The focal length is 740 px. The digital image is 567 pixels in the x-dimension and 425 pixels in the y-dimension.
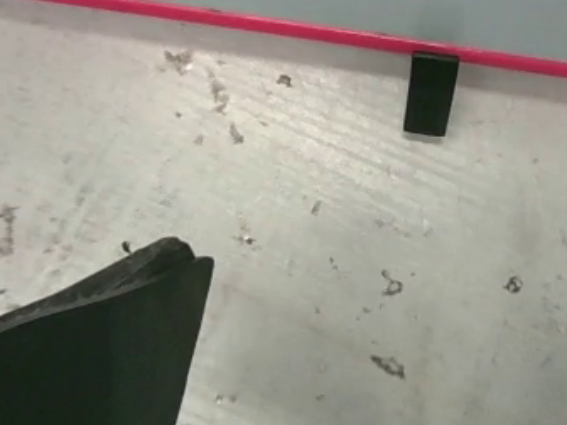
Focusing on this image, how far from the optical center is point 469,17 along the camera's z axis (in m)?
0.19

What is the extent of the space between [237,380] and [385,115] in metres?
0.09

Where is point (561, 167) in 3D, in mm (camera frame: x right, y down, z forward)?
(86, -14, 218)

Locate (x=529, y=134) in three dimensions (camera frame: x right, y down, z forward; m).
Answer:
(0.077, -0.024, 0.220)

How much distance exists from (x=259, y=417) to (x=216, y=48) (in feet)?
0.37

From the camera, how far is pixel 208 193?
0.752 feet

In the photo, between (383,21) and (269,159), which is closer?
(383,21)

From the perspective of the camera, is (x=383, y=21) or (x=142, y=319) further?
(x=383, y=21)

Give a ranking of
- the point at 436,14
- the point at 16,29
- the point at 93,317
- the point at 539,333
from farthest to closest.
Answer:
1. the point at 16,29
2. the point at 539,333
3. the point at 436,14
4. the point at 93,317

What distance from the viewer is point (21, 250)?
234 mm

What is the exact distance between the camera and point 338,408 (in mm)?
221

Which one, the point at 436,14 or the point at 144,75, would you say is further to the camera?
the point at 144,75

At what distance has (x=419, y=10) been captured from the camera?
194mm

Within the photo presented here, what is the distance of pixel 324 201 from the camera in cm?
22.5

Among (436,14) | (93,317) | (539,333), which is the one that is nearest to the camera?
(93,317)

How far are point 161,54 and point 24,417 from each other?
16.2 centimetres

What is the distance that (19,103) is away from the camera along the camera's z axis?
0.778ft

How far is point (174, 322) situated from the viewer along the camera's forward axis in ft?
0.45

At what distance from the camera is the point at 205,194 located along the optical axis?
22.9 cm

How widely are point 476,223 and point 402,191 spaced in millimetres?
25

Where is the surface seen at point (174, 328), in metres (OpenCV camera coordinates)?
(-0.019, 0.020, 0.138)

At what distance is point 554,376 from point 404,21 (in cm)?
11.5

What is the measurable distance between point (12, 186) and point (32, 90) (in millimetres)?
30
